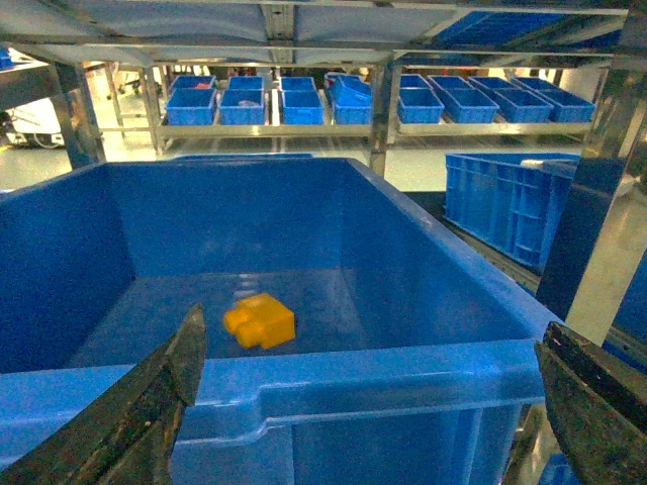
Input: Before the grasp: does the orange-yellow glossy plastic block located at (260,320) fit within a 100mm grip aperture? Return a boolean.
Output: True
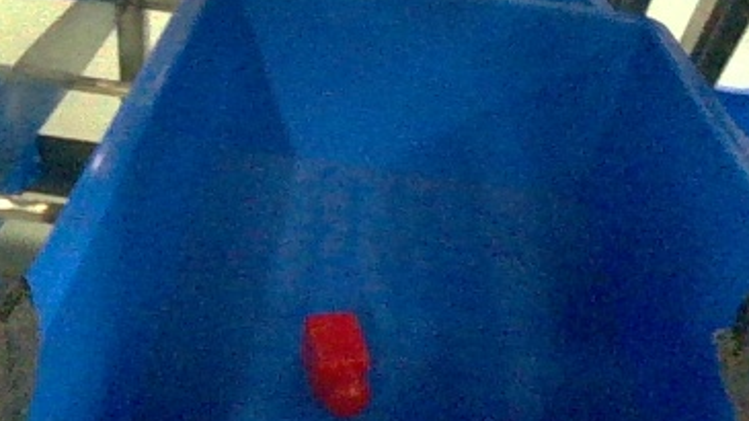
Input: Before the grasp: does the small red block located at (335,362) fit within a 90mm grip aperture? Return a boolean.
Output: True
